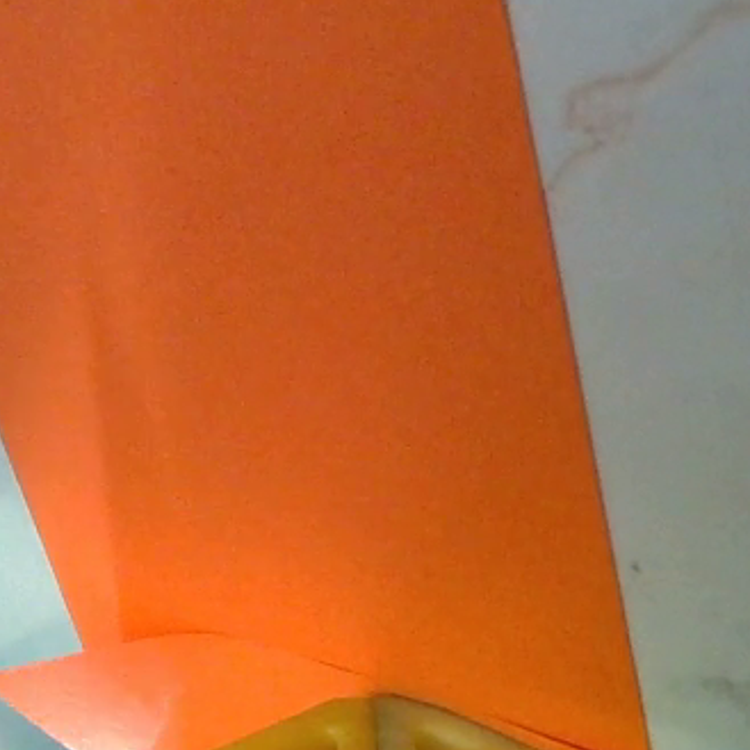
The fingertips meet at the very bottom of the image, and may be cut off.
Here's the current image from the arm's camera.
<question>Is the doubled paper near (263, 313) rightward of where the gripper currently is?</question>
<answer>nope</answer>
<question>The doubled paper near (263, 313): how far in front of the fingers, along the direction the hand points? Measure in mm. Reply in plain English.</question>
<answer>For the fingertips to be even with the doubled paper near (263, 313), the arm must advance 11 millimetres.</answer>
